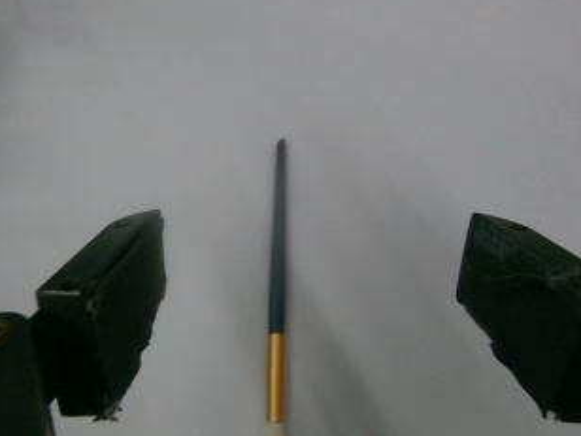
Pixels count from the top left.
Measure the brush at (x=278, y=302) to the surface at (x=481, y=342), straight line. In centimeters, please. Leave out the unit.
9.2

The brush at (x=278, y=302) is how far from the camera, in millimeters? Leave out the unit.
191

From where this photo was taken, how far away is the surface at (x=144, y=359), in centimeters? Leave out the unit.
18.2

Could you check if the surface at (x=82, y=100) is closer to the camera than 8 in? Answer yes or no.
No

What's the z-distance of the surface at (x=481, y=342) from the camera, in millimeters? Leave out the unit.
186

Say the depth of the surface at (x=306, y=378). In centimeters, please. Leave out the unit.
17.9

